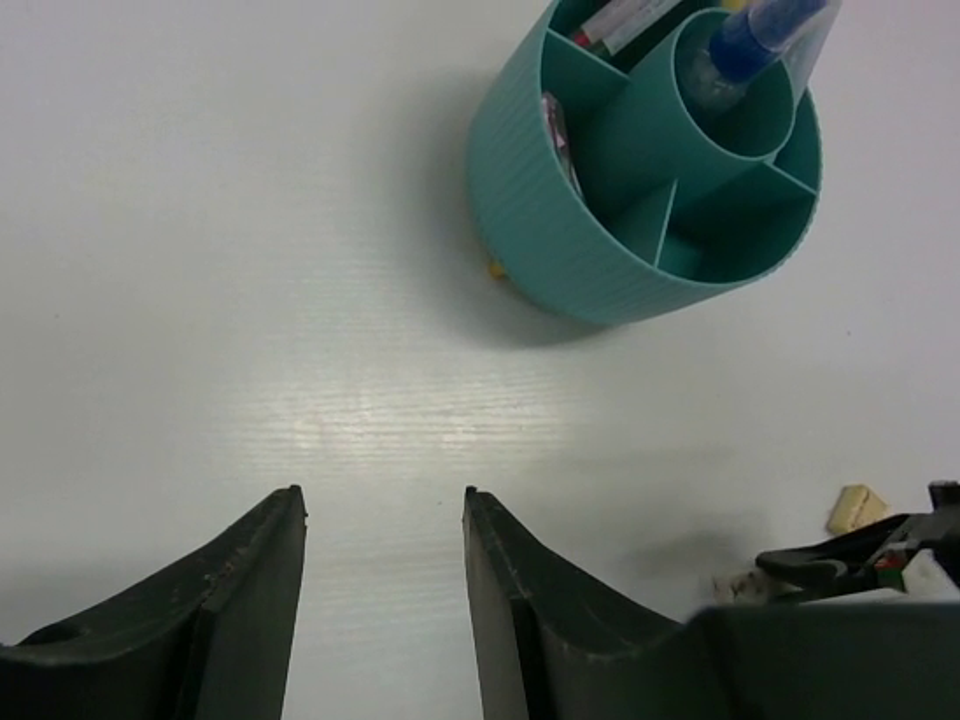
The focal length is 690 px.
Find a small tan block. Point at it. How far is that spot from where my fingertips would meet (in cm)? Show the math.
Where the fingertips would meet: pixel (381, 506), depth ≈ 14.9 cm
Small tan block: pixel (859, 507), depth ≈ 40.7 cm
Forward = object depth − fingertip depth = 40.7 − 14.9 = 25.8 cm
Right of the fingertips ≈ 27.4 cm
Down from the fingertips ≈ 3.3 cm
Distance = √(forward² + right² + down²) = √(25.8² + 27.4² + 3.3²) = 37.8 cm
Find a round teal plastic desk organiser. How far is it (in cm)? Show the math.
Pixel: (645, 223)
Edge pixels: (468, 162), (820, 162)
Size in the image = 820 − 468 = 352 px
Physical size ≈ 16.1 cm
Depth = focal length × physical size / size in the image = 690 × 16.1 / 352 = 31.6 cm
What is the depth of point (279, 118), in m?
0.325
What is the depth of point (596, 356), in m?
0.368
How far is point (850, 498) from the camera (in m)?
0.411
